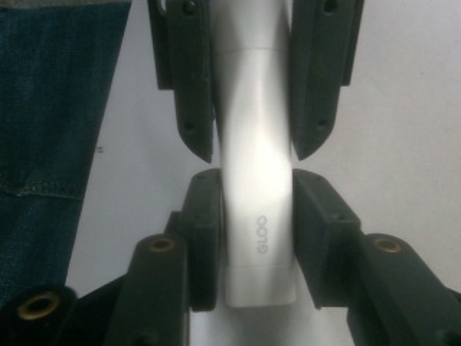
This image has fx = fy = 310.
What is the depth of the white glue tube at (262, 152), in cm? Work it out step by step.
True size ≈ 1.9 cm
Edges: (220, 153), (289, 152)
Size in pixels = sqrt((289 - 220)^2 + (153 - 152)^2) = 69 px
Distance from the camera = focal length * true size / size in pixels = 310 * 1.9 / 69 = 8.5 cm
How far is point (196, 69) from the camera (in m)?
0.073
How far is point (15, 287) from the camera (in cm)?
16.2
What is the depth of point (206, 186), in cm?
8.6
